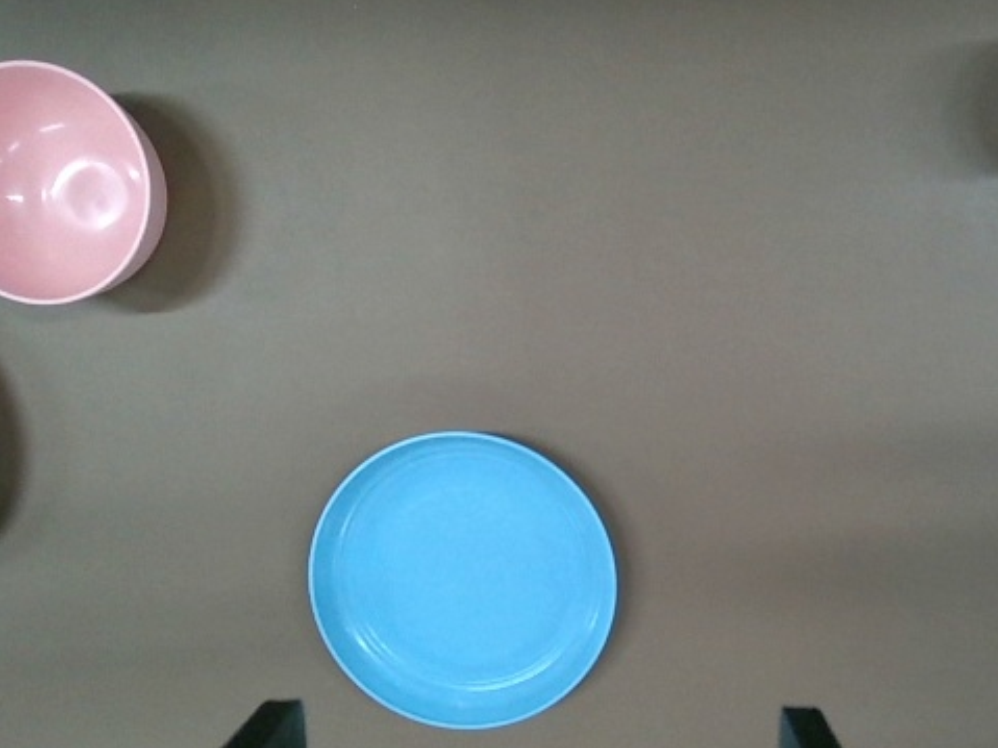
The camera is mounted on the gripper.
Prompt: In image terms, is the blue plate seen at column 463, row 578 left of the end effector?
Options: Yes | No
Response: Yes

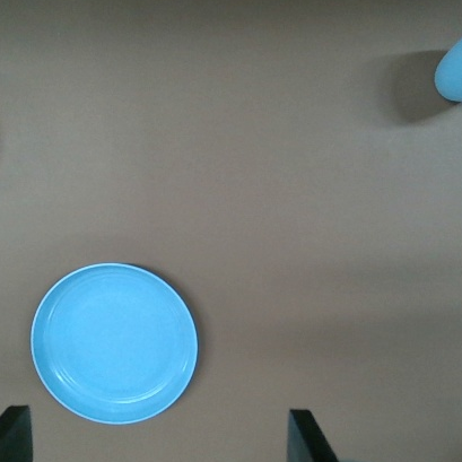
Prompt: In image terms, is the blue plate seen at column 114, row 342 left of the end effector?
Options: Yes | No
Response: Yes

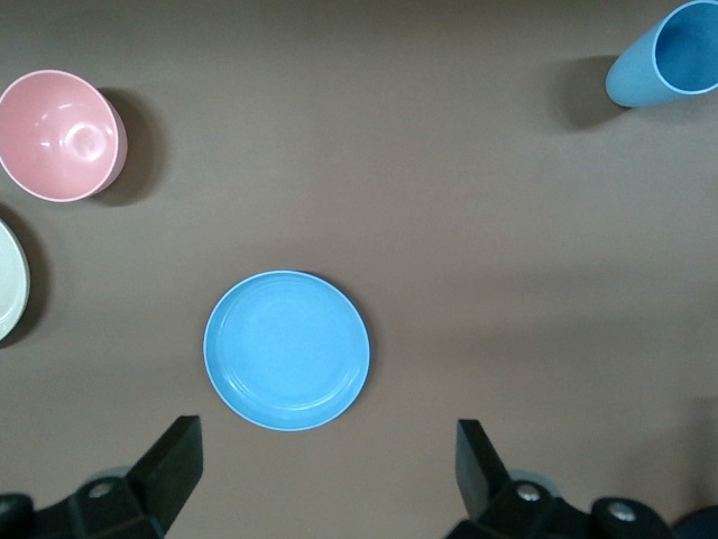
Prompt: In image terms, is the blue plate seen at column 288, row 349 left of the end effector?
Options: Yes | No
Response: Yes

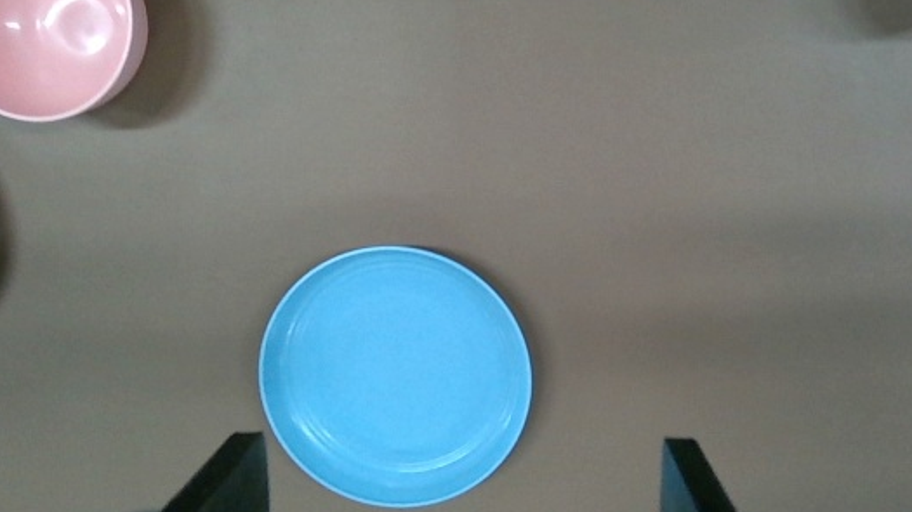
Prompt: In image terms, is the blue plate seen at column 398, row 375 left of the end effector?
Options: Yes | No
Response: Yes

